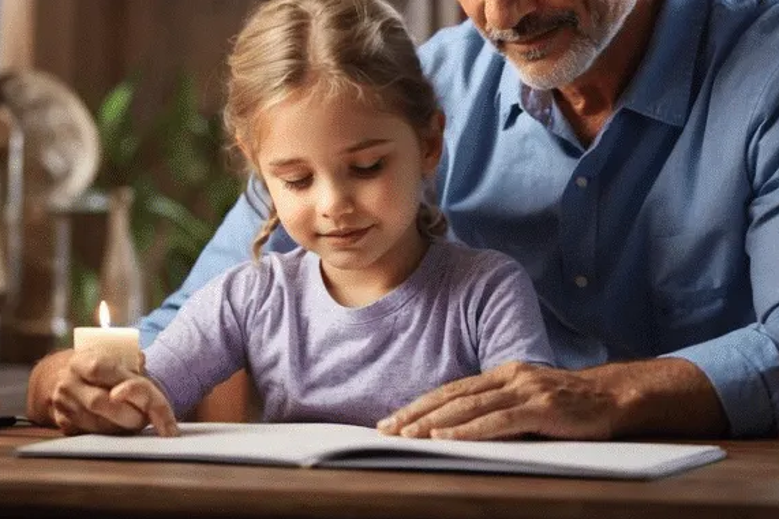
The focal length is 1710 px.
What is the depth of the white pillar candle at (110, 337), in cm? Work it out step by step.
Edge pixels: (107, 302), (107, 363)
Actual size ≈ 5.4 cm
Size in the image = 363 - 302 = 61 px
Depth = focal length · actual size / size in the image = 1710 · 5.4 / 61 = 151.4 cm
